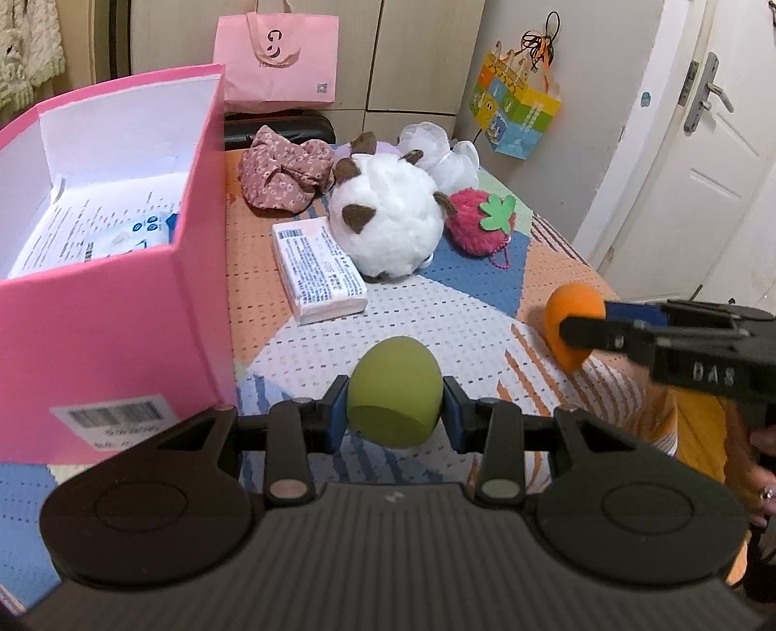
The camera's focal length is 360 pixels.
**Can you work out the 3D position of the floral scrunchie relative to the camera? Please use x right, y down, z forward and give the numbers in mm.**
[-88, -108, 277]

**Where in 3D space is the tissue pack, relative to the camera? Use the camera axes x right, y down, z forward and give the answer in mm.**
[-42, -19, 205]

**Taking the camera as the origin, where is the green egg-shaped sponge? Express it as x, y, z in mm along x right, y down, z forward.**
[2, 31, 126]

